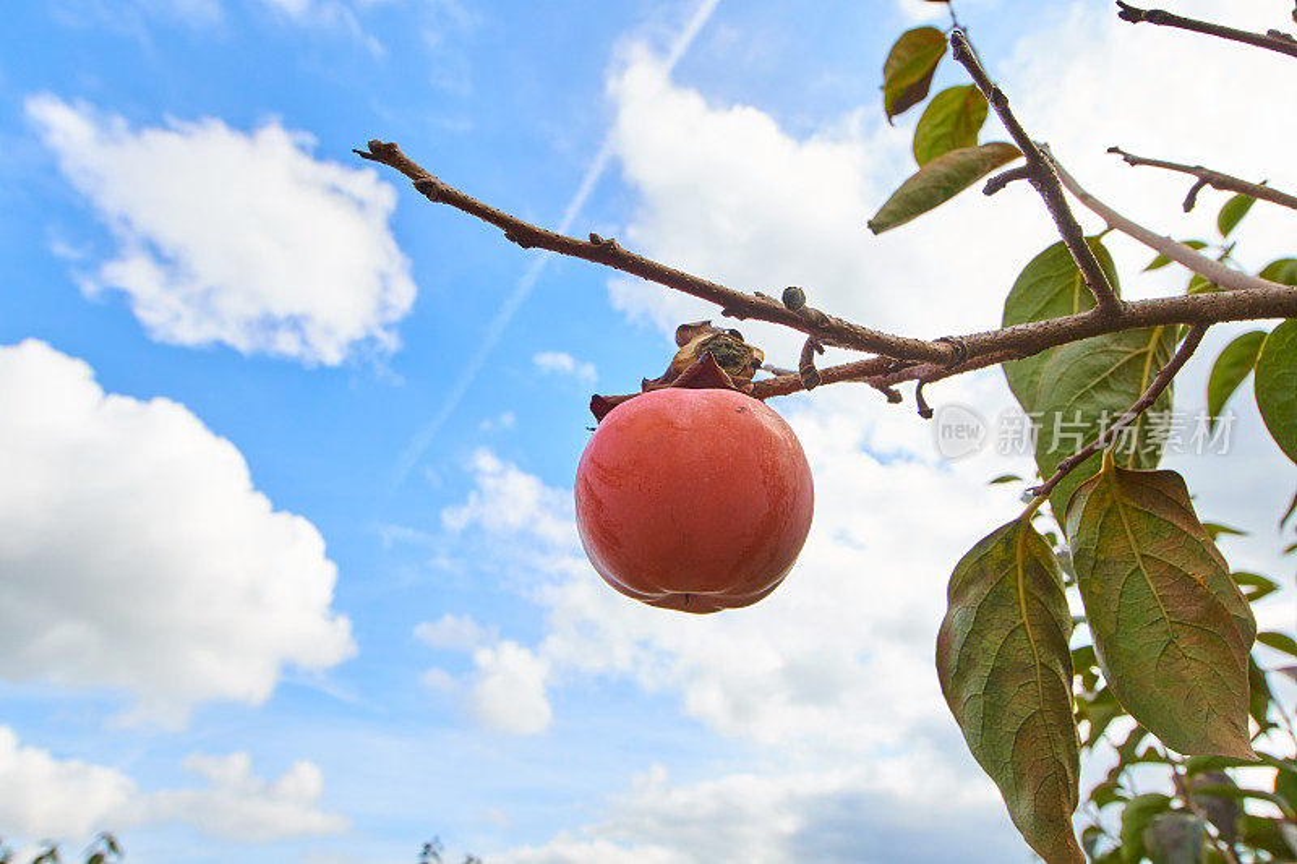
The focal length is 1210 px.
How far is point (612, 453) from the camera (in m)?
0.360
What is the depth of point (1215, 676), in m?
0.364
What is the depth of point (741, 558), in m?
0.359
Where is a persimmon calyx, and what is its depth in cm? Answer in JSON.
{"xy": [697, 365], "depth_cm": 39.0}
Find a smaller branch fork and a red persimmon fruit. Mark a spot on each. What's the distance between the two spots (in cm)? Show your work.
Smaller branch fork: at (1041, 179), depth: about 33.2 cm
Red persimmon fruit: at (693, 500), depth: about 35.1 cm
Offset in the image plane: about 13.0 cm
Depth offset = 35.1 - 33.2 = 1.9 cm
Straight-line distance = sqrt(offset in the image plane^2 + depth offset^2) = sqrt(13.0^2 + 1.9^2) = 13.1 cm
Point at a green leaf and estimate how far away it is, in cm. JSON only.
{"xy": [1015, 681], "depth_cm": 38.3}
